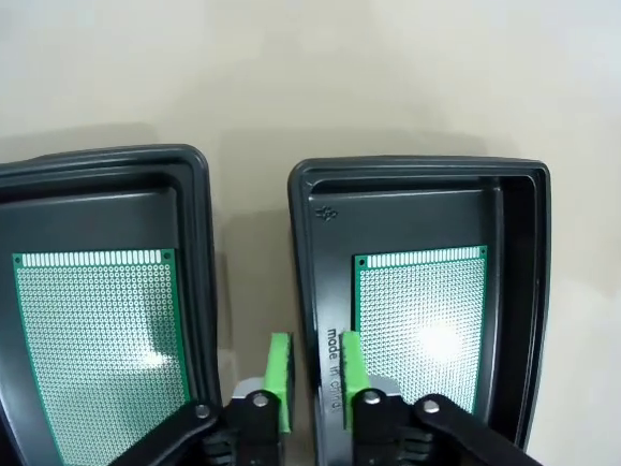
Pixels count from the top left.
The green board at (98,351) appears at a camera distance of 15 centimeters.
Measured in 3D, the distance from the green board at (98,351) to the surface at (356,174) is 14 centimeters.
Seen from the camera, the surface at (216,154) lies at a depth of 16 centimeters.
Checking the surface at (47,169) against the surface at (375,345), the one with less depth is the surface at (47,169).
From the look of it, the surface at (304,422) is 18 centimeters from the camera.
distance from the surface at (304,422) to the surface at (247,446) is roughly 10 centimeters
The 3D distance between the surface at (375,345) and the surface at (216,154) comes to 11 centimeters.
